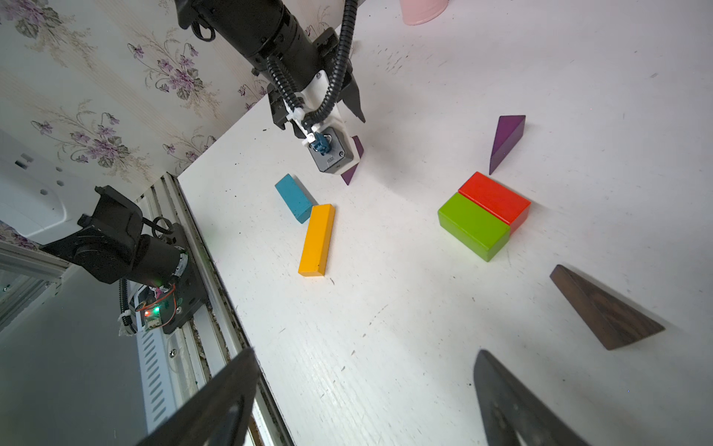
[INFO] the red block at (x=486, y=192)_width (cm): 3
[INFO] distance from the green block at (x=466, y=220) to the red block at (x=486, y=192) (cm): 3
[INFO] range to the red block at (x=486, y=192) (cm): 25
